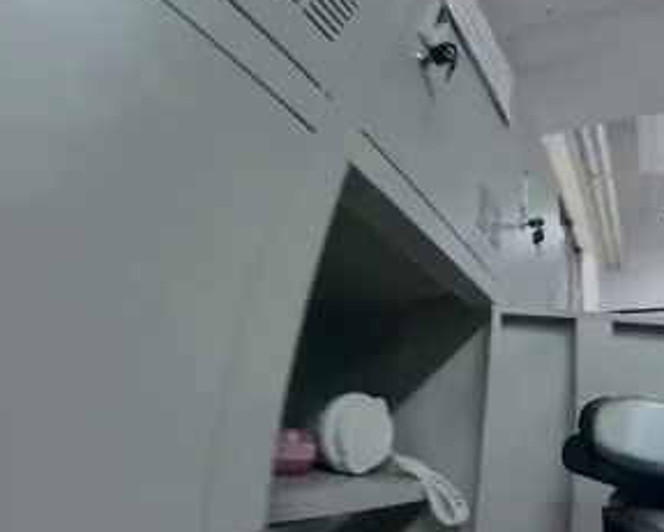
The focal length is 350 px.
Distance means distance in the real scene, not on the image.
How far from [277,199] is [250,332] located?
7.0 cm

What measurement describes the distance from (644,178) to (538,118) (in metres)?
3.965

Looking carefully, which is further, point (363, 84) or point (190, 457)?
point (363, 84)

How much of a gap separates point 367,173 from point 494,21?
5.425 feet

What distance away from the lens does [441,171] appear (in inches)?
12.72

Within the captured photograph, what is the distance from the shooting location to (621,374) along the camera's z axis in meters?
0.278

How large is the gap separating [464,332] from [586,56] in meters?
1.692

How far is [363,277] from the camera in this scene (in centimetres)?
41.1

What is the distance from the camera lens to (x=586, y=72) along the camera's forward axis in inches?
48.56

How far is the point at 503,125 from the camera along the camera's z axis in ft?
1.574

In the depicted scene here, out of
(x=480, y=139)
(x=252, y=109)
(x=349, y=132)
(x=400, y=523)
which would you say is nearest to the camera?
(x=252, y=109)

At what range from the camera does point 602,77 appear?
1167 mm

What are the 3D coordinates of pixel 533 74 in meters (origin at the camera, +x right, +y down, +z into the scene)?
(0.864, -0.982, 1.443)

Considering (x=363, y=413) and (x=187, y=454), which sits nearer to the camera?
(x=187, y=454)

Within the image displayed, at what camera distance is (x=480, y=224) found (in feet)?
1.213

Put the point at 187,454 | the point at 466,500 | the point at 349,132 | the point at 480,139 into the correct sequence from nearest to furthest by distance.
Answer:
the point at 187,454 < the point at 349,132 < the point at 466,500 < the point at 480,139

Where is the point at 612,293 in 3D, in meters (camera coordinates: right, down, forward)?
(4.571, 0.288, 4.550)

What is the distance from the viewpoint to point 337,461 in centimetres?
33.1

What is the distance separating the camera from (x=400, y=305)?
1.566 feet

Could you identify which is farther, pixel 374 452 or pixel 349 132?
pixel 374 452

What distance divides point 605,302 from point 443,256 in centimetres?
608.2

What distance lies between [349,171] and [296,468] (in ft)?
0.839

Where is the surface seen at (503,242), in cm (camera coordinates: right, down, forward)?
(21.3, -3.7, 41.5)
